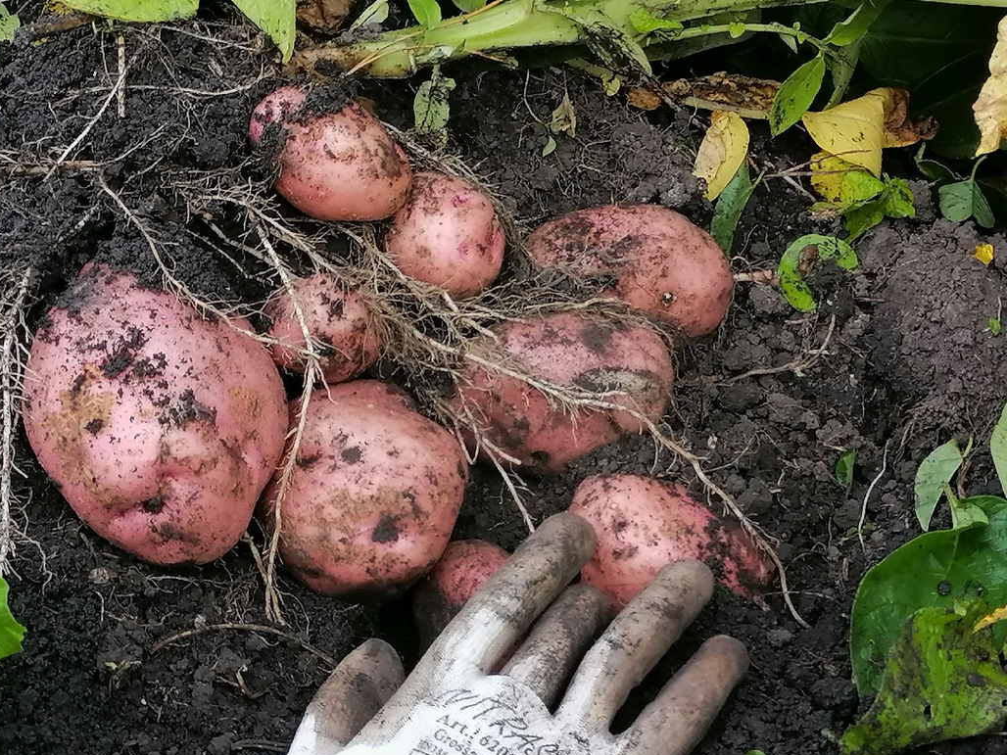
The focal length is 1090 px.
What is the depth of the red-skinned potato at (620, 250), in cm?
51.0
